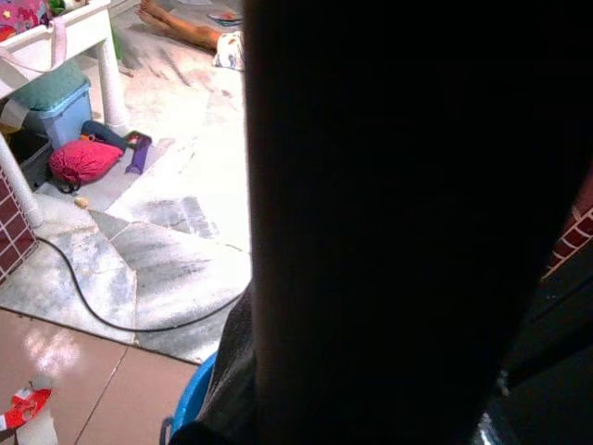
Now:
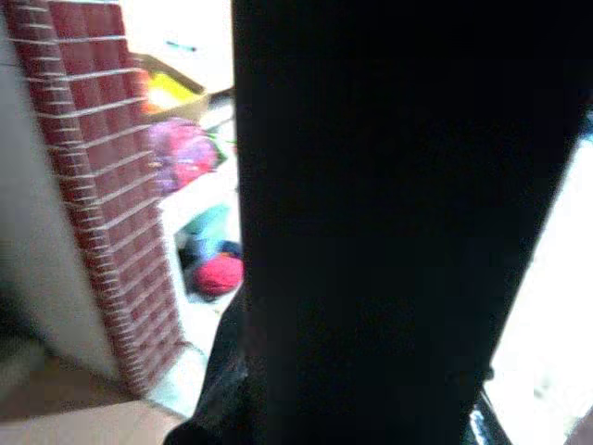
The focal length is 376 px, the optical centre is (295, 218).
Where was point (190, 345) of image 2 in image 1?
[42, 242]
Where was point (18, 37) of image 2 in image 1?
out of view
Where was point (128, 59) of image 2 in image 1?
out of view
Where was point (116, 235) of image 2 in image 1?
out of view
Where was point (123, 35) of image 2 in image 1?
out of view
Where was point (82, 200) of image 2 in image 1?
out of view
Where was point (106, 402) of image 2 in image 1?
out of view
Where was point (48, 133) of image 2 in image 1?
out of view
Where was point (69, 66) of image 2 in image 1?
out of view
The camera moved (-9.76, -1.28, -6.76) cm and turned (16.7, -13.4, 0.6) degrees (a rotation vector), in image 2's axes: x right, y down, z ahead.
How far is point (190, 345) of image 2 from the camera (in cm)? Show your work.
Same point in image 1: (42, 242)
Lens distortion: small
Without the rotation = (42, 242) rotated by (-16.7, 13.4, -0.6) degrees = (145, 350)
Disparity in x = 145 - 190 = -45 px
Pixels from centre = 145 - 295 = -150 px
Depth = (focal length · move right - pixels from centre · move ahead) / disparity = (376 · (-9.76) - (-150) · (-6.76)) / (-45) = (-3669.76 - 1014) / (-45) = -4683.76 / (-45) = 104.1 cm
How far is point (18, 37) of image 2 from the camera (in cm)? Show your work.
Same point in image 1: out of view, so can't triangulate
Estimated depth ≈ 51.2 cm
